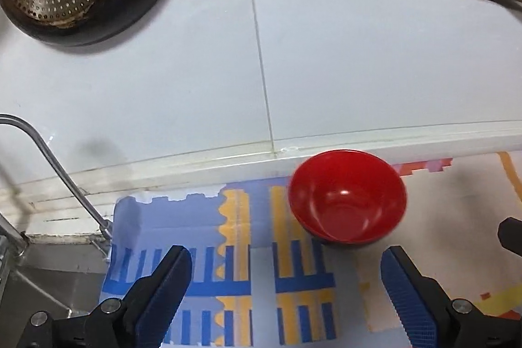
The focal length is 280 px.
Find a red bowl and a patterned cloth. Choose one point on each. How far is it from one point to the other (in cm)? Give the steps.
Red bowl: pixel (348, 201), depth ≈ 32.1 cm
Patterned cloth: pixel (244, 230), depth ≈ 32.6 cm
Difference in the image plane ≈ 12.7 cm
Depth difference = 32.6 - 32.1 = 0.5 cm
Distance = sqrt(difference in the image plane^2 + depth difference^2) = sqrt(12.7^2 + 0.5^2) = 12.7 cm
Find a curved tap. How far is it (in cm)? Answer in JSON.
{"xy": [45, 149], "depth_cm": 19.8}
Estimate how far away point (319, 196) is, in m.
0.315
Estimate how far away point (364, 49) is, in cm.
26.7
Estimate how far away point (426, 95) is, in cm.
31.2
